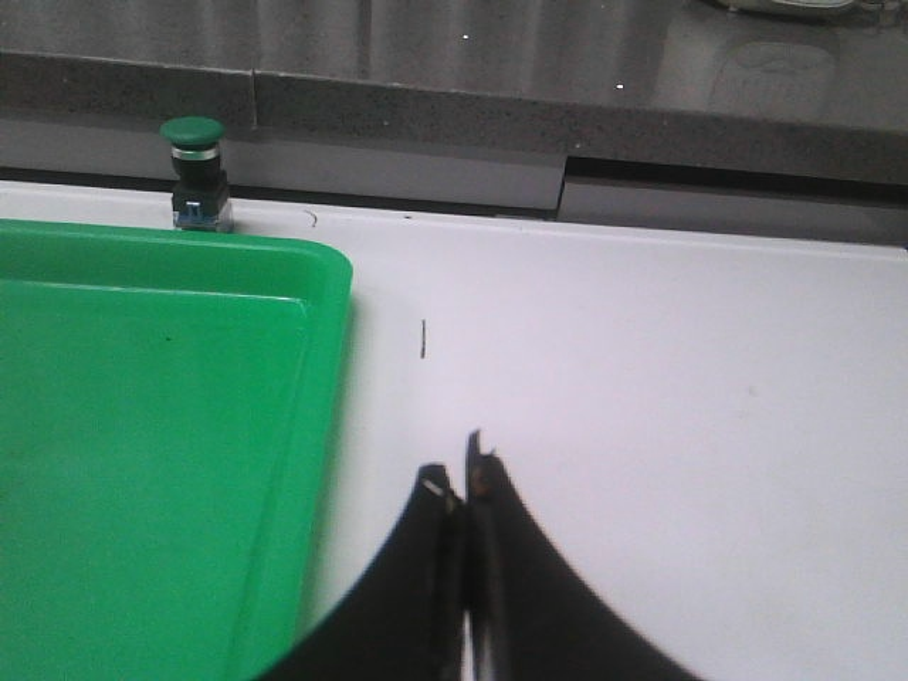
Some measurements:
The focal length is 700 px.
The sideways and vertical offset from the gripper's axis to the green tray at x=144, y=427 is 14.1 cm left and 8.3 cm down.
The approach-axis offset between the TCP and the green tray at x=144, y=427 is 18.0 cm.
